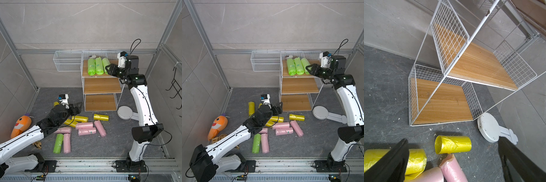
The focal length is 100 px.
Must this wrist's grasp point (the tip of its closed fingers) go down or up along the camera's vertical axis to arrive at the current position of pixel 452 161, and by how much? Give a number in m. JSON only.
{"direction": "down", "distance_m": 0.152}

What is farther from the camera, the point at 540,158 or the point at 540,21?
the point at 540,158

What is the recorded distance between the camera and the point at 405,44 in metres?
0.476

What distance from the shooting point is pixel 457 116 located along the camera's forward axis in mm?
459

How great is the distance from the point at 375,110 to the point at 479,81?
0.316 metres

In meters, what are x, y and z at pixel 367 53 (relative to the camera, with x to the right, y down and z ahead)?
(-0.342, -0.137, 0.389)

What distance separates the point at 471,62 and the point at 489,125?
0.331 m

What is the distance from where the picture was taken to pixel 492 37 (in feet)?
1.915

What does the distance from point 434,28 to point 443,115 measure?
0.295 meters

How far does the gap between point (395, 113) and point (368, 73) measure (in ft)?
0.548

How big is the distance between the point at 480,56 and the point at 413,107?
0.278m

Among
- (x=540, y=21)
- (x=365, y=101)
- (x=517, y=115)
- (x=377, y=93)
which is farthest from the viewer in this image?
(x=517, y=115)

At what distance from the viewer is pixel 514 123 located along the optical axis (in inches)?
27.14

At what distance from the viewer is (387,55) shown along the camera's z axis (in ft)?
1.437

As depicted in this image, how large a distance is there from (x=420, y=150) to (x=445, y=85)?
0.312 meters

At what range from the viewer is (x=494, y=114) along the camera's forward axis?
2.183 ft

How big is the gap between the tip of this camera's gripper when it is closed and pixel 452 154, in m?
0.280

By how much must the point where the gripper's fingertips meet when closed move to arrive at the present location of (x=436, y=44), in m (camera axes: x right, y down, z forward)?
(-0.044, -0.152, 0.145)

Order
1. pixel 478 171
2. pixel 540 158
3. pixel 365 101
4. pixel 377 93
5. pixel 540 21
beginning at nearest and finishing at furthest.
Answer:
pixel 540 21
pixel 365 101
pixel 377 93
pixel 478 171
pixel 540 158

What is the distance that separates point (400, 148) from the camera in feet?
0.285

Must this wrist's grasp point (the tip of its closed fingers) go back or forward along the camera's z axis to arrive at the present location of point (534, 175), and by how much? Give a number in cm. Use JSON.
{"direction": "back", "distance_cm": 4.2}

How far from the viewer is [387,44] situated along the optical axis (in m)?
0.456

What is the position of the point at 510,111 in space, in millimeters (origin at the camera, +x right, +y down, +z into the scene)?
(385, 132, 716)

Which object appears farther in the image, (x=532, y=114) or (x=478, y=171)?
(x=532, y=114)

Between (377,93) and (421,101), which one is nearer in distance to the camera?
(377,93)

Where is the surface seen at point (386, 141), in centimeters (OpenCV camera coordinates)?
(-19.0, 13.0, 28.5)

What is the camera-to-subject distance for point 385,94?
1.144ft
